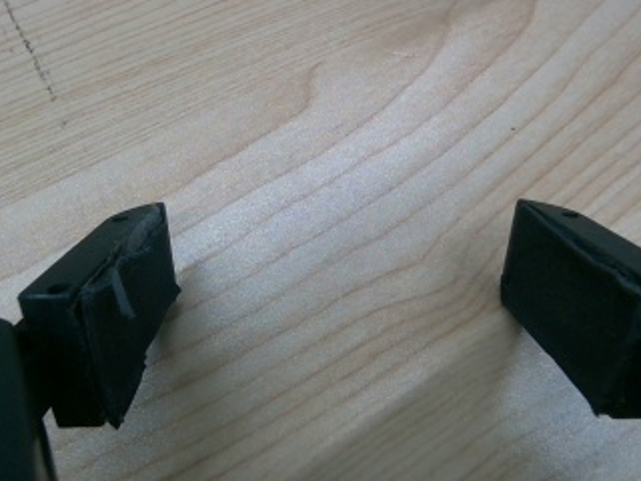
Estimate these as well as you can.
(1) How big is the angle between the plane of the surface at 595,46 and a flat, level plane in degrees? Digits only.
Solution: 0
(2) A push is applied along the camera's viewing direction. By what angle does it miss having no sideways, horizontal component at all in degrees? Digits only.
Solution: 24
